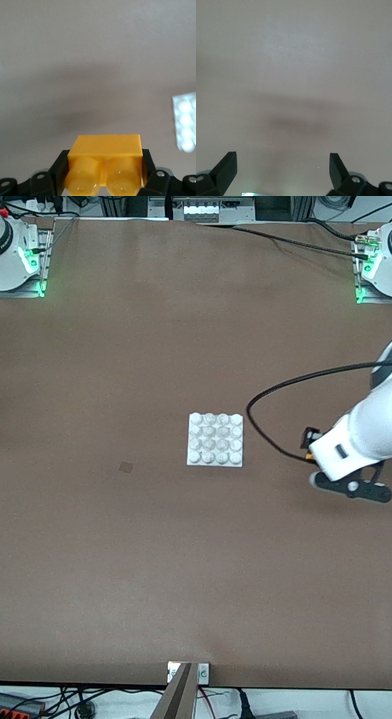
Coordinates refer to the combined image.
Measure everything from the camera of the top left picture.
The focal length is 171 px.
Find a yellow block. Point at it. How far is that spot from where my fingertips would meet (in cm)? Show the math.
Where the fingertips would meet: at (106, 156), depth ≈ 16.4 cm
Yellow block: at (106, 162), depth ≈ 13.5 cm
Forward = object depth − fingertip depth = 13.5 − 16.4 = -2.9 cm
Right of the fingertips ≈ 0.2 cm
Down from the fingertips ≈ -0.6 cm
Distance = √(forward² + right² + down²) = √((-2.9)² + 0.2² + (-0.6)²) = 3.0 cm
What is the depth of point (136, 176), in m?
0.12
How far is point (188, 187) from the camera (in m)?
0.10
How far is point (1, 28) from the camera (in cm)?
30.1
